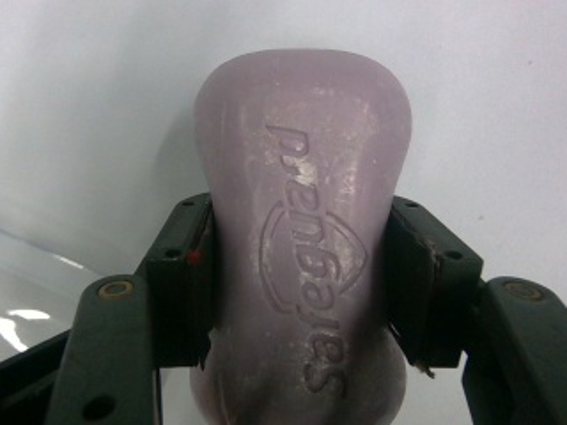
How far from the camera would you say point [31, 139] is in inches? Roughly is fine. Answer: Roughly 5 inches
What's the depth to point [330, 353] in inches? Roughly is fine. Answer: Roughly 3 inches
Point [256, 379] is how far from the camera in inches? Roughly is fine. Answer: Roughly 3 inches
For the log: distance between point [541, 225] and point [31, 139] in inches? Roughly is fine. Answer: Roughly 7 inches
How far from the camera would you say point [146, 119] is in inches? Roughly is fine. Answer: Roughly 5 inches
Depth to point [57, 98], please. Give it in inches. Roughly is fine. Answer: Roughly 5 inches
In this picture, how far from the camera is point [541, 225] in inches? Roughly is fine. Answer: Roughly 5 inches
